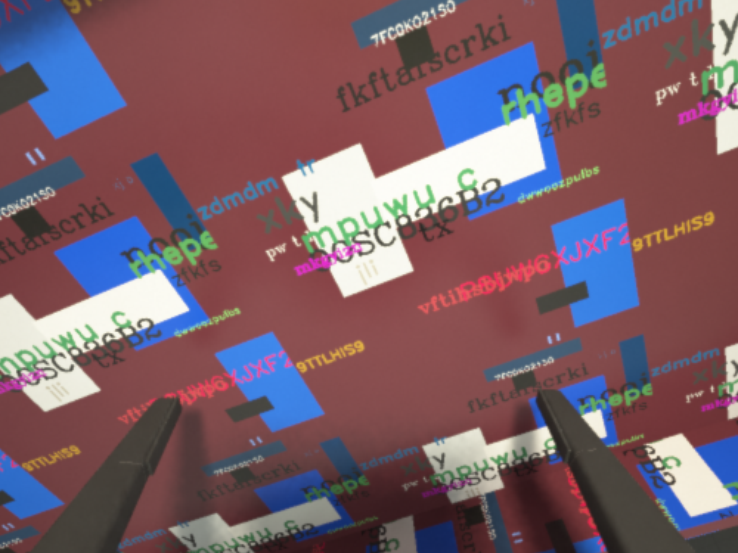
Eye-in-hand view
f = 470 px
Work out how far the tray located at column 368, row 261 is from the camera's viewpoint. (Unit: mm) About 110 mm.
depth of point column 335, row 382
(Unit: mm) Point column 335, row 382 sits about 127 mm away.
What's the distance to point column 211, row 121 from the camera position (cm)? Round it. Depth: 10 cm.
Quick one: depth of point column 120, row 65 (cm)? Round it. 9 cm.
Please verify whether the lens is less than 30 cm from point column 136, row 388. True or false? True.
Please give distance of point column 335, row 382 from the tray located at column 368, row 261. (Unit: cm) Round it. I get 4 cm.
